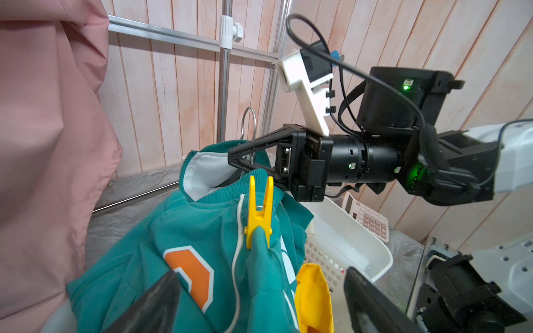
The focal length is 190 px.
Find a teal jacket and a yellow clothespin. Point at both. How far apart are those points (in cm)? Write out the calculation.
Teal jacket: at (189, 238), depth ≈ 17.7 cm
Yellow clothespin: at (259, 219), depth ≈ 14.1 cm
Offset across the image ≈ 7.2 cm
Depth offset = 17.7 − 14.1 = 3.6 cm
Total distance = √(offset across the image² + depth offset²) = √(7.2² + 3.6²) = 8.0 cm
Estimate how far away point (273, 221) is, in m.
0.158
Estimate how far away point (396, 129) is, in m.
0.196
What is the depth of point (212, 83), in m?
0.683
